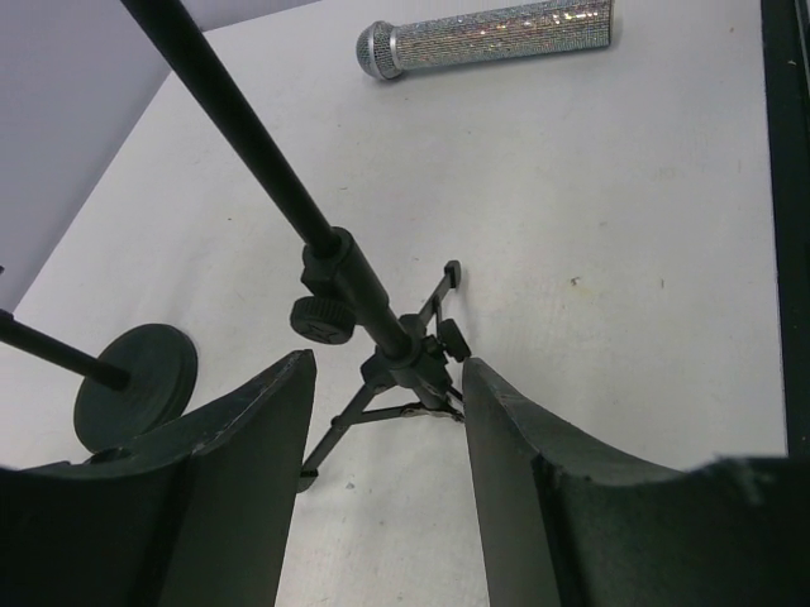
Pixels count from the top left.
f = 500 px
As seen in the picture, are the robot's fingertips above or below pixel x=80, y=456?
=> In the picture, the robot's fingertips are above pixel x=80, y=456.
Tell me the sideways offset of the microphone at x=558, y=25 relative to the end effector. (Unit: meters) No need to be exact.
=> 0.13 meters right, approximately.
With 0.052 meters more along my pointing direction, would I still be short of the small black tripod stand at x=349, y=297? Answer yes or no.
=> No.
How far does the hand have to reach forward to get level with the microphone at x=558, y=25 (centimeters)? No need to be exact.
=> About 35 centimeters.
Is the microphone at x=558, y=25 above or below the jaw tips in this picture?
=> The microphone at x=558, y=25 appears above the jaw tips in the picture.
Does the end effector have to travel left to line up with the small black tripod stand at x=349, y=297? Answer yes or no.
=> Yes.
